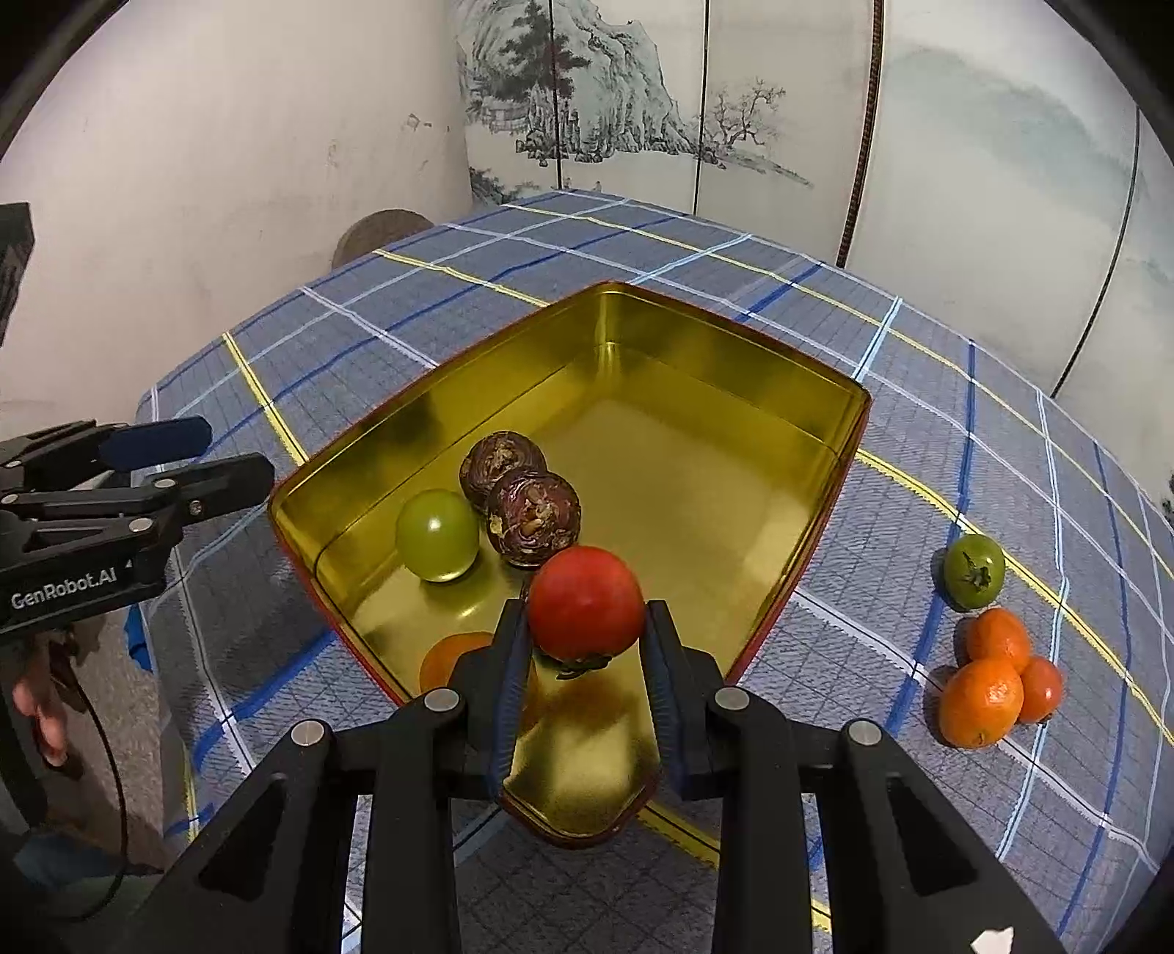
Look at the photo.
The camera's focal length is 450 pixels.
Question: Need to know the nearer one: the green tomato @ 438,534 or the red tomato @ 585,604. Use a full sentence.
Answer: Checking the green tomato @ 438,534 against the red tomato @ 585,604, the one with less depth is the red tomato.

Question: From this photo, how wide is the red tomato @ 585,604? Use a full sentence.
Answer: For the red tomato @ 585,604, the width is 30 millimetres.

Question: Camera-to-plaid cloth range? Use a full sentence.
Answer: From where the picture was taken, the plaid cloth is about 157 millimetres away.

